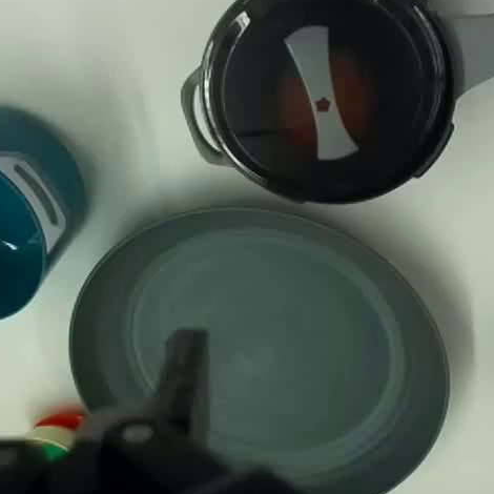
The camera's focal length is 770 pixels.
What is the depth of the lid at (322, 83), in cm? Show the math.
Real size ≈ 11.0 cm
Endpoints: (204, 83), (449, 83)
Size in the image = 449 - 204 = 245 px
Distance = focal length × real size / size in the image = 770 × 11.0 / 245 = 34.6 cm
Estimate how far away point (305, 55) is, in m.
0.335
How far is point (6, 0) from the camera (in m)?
0.448
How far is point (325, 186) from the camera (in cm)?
37.9
